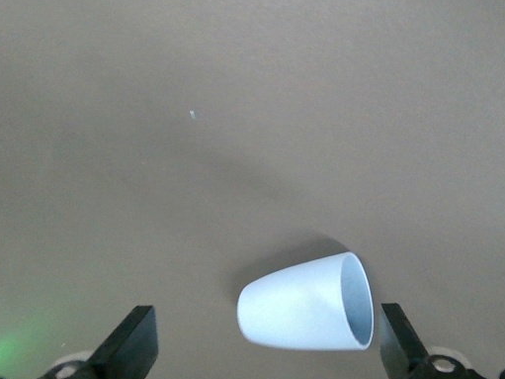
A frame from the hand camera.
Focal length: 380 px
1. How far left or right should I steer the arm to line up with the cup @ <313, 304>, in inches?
1.0 in right
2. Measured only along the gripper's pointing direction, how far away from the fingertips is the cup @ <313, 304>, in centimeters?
12.1 cm
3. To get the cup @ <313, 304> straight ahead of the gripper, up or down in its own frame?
down
